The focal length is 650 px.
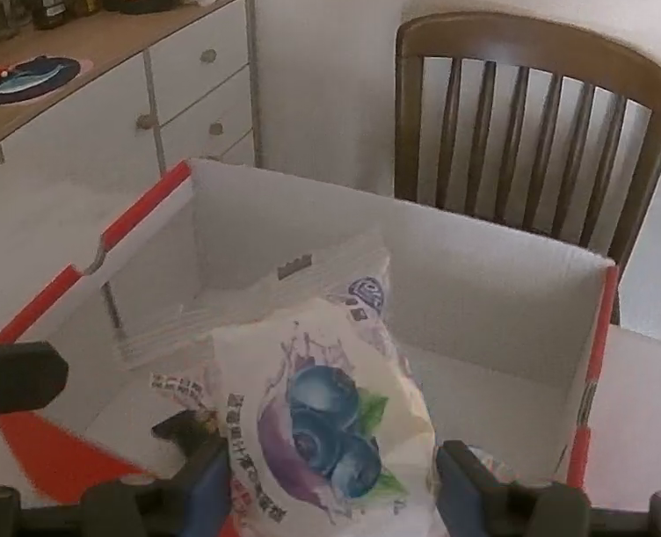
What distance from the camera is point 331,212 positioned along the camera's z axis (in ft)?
1.227

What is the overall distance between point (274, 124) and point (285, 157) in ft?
0.227

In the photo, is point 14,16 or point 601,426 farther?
point 14,16

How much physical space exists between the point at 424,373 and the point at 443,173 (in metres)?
0.686

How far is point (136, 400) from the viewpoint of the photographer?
37.8 centimetres

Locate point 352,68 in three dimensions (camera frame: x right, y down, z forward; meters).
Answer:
(0.035, -0.328, 1.043)

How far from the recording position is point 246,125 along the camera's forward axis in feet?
3.689

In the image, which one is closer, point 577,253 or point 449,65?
point 577,253

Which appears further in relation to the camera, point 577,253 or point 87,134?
point 87,134

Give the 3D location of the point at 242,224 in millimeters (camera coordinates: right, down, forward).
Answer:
(-55, -27, 405)

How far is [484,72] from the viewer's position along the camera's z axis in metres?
0.933

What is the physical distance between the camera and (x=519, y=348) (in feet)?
1.221

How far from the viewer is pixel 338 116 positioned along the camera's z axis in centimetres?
110.8

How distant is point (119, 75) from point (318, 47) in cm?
38.3

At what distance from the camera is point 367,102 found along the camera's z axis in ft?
3.511

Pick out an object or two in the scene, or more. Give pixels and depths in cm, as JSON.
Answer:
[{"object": "white sideboard", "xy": [177, 77], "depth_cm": 89.6}, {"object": "red box", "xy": [439, 261], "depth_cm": 36.2}, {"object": "brown wooden chair", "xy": [529, 112], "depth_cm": 94.3}]

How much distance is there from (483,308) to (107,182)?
59.6cm

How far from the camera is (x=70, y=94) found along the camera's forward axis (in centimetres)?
70.1
